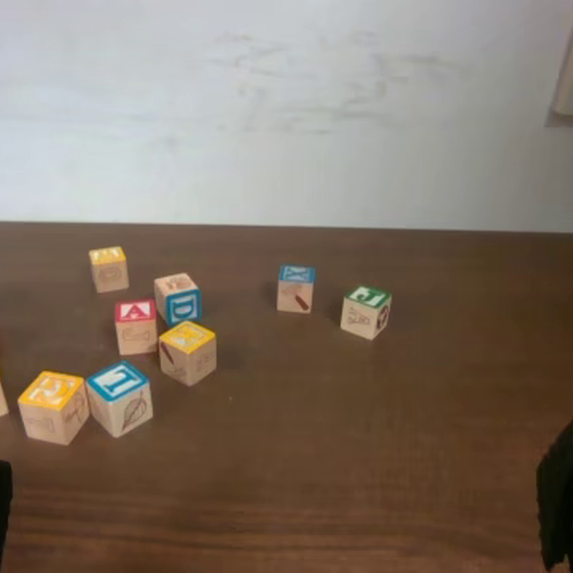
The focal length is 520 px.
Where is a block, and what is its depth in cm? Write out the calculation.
Position in the image: (137, 325)
Edge pixels: (133, 302), (138, 354)
Span in the image = sqrt((138 - 133)^2 + (354 - 302)^2) = 52 px
True span ≈ 4.2 cm
Depth = focal length * true span / span in the image = 520 * 4.2 / 52 = 42.0 cm
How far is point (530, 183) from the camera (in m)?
0.618
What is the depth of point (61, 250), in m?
0.568
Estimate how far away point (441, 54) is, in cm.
54.4
